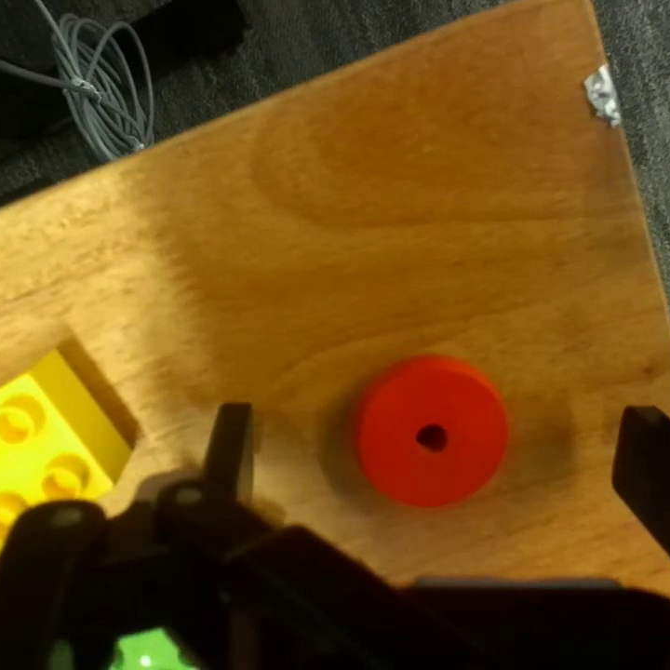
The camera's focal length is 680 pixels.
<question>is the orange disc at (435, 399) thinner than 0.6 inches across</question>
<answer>no</answer>
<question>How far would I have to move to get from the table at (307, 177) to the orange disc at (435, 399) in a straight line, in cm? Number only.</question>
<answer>5.8</answer>
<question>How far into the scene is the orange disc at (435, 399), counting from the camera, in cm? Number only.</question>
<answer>15.5</answer>
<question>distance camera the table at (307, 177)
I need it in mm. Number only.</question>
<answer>150</answer>
